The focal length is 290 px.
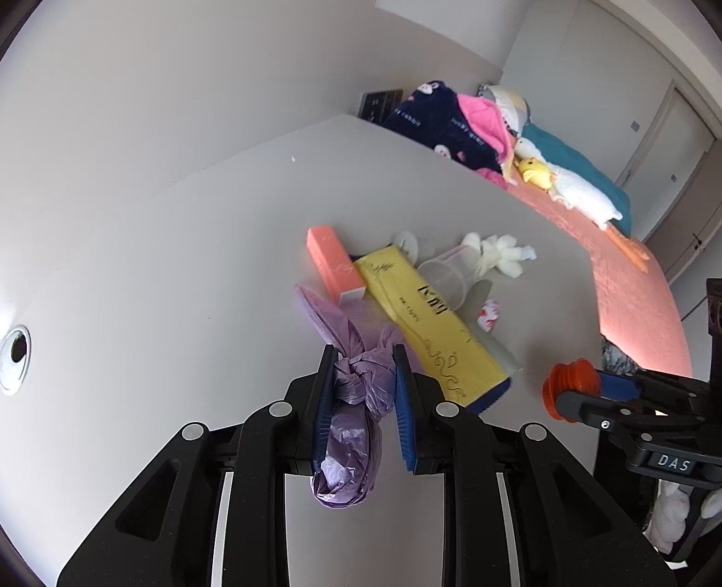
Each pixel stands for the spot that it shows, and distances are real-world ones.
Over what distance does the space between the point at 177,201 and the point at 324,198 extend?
15.2 centimetres

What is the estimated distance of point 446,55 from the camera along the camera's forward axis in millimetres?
629

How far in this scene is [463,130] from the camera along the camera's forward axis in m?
0.49

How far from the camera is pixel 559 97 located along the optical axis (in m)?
1.72

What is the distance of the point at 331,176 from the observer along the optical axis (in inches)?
11.95

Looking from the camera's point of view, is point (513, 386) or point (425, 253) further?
point (425, 253)

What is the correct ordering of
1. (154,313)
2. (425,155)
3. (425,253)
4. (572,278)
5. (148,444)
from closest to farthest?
(148,444) → (154,313) → (425,253) → (572,278) → (425,155)

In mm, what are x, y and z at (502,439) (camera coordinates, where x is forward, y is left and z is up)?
(69, -41, -43)

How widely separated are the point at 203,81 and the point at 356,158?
0.708 feet

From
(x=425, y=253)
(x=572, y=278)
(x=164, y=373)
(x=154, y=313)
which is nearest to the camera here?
(x=164, y=373)

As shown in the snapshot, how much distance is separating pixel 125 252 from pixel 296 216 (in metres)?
0.16

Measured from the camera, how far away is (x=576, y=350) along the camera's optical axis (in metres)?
0.23

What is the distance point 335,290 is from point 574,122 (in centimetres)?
307.5

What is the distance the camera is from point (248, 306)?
187 mm

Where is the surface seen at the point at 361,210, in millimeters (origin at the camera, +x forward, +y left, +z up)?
(276, -1, 82)

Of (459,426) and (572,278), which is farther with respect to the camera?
(572,278)

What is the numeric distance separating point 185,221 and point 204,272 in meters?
0.07

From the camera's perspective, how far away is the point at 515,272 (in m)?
0.26

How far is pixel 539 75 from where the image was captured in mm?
1686

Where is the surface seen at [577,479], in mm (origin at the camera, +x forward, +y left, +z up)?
(44, -52, -46)

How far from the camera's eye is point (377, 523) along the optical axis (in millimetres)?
122

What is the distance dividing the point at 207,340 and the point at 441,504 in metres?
0.18

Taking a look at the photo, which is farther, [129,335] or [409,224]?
[409,224]
